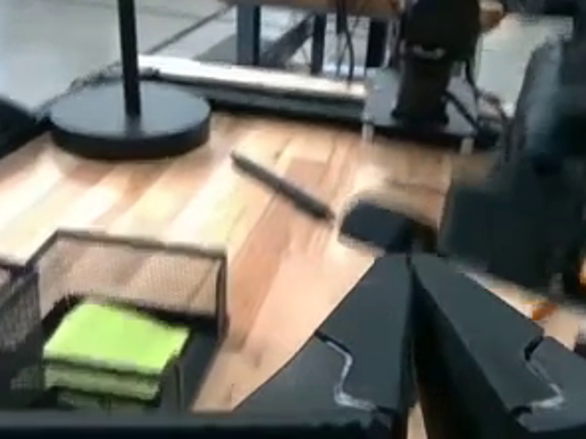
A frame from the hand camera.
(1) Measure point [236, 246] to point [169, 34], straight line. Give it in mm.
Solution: 3884
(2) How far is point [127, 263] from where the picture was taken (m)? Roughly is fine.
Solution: 0.39
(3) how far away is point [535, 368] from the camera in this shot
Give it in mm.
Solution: 65
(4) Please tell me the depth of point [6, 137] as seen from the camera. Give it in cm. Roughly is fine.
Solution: 61
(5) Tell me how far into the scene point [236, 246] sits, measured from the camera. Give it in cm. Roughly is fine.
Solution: 49
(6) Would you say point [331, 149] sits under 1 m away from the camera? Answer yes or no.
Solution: yes
